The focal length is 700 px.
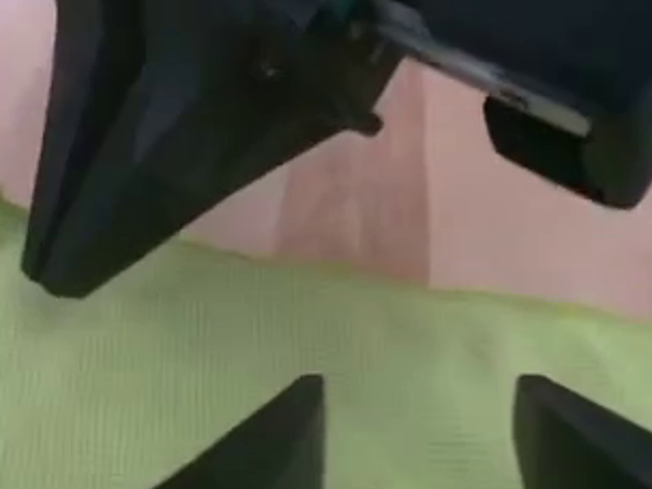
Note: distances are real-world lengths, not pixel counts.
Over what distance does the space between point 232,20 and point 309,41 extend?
0.016 m

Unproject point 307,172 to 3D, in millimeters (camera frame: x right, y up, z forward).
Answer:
(-6, 23, 233)

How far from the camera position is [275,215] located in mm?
218

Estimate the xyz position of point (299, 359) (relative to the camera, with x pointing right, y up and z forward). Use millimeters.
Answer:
(-7, -30, 183)

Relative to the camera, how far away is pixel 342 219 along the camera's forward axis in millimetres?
221

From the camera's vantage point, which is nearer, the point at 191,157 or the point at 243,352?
the point at 191,157

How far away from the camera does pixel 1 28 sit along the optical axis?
0.856 feet

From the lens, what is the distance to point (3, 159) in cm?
21.6

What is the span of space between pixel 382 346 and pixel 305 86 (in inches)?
3.04

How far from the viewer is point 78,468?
0.155 metres

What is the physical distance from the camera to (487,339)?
0.645 ft

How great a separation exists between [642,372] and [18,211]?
7.29 inches

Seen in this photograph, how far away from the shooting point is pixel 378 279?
20.6 centimetres

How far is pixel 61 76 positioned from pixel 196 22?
36mm

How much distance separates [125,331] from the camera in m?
0.181

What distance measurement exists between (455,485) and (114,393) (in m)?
0.085

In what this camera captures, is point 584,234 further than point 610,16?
Yes

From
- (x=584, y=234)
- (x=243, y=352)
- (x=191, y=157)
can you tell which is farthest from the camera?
(x=584, y=234)

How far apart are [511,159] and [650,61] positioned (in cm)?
6.5

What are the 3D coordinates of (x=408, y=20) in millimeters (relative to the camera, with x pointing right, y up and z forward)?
(14, 37, 116)

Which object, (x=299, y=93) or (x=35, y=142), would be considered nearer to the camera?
(x=299, y=93)

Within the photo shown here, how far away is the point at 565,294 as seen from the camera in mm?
213

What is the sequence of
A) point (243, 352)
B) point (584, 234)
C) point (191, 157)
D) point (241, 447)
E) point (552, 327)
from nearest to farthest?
1. point (241, 447)
2. point (191, 157)
3. point (243, 352)
4. point (552, 327)
5. point (584, 234)
